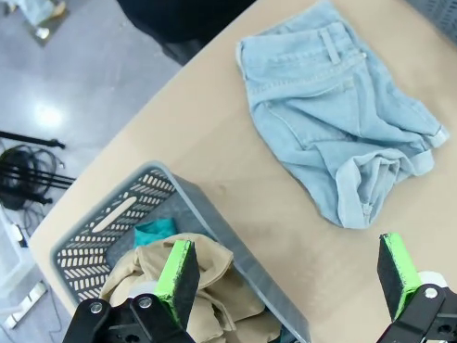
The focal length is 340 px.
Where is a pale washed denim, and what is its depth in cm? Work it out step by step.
Position in the image: (331, 113)
Opposite edges: (259, 35), (394, 184)
Size in the image = sqrt((394 - 259)^2 + (184 - 35)^2) = 201 px
Physical size ≈ 27.6 cm
Depth = focal length * physical size / size in the image = 340 * 27.6 / 201 = 46.7 cm
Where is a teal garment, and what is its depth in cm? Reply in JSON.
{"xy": [147, 233], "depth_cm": 45.5}
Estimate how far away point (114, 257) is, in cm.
47.0
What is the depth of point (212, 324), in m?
0.280
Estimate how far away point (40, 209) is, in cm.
145.0
